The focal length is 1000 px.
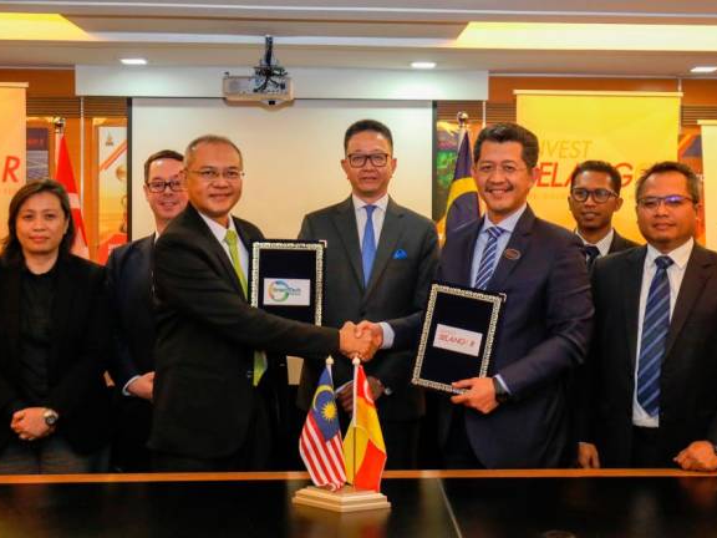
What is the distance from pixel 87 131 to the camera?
7.69 m

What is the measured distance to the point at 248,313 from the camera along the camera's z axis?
366 cm

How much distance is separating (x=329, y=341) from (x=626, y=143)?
14.0 feet

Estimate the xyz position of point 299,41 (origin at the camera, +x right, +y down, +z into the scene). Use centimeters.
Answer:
(-38, -146, 641)

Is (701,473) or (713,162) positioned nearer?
(701,473)

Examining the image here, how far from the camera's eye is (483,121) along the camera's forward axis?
7823 millimetres

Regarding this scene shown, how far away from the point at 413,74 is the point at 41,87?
112 inches

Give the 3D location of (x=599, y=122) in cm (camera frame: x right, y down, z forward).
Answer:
(175, -106, 726)

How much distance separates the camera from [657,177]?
3705 millimetres

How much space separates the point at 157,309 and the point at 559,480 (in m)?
1.68

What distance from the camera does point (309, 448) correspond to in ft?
9.24

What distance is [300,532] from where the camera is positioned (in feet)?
7.95

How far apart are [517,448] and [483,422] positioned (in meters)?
0.15

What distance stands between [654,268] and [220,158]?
5.53 ft

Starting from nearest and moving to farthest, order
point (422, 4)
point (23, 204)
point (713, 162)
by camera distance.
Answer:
1. point (23, 204)
2. point (422, 4)
3. point (713, 162)

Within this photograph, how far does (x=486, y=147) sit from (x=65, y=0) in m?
2.78

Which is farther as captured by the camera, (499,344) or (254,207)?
(254,207)

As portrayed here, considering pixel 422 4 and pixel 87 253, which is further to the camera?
pixel 87 253

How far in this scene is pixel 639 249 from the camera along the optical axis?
3.78 meters

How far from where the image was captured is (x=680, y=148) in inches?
310

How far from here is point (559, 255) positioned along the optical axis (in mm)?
3579

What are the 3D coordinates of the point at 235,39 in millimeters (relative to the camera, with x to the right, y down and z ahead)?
(-786, -1471, 6405)

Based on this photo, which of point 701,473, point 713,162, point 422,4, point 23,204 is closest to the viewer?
point 701,473
